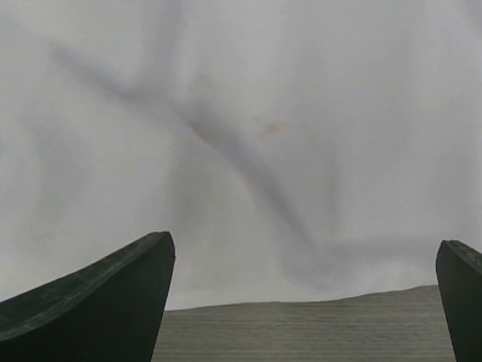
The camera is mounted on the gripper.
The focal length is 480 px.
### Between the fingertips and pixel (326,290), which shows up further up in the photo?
The fingertips

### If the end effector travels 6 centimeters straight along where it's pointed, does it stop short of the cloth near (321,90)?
Yep

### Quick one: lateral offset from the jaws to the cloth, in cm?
0.8 centimeters right

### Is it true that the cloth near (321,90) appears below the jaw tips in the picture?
Nope

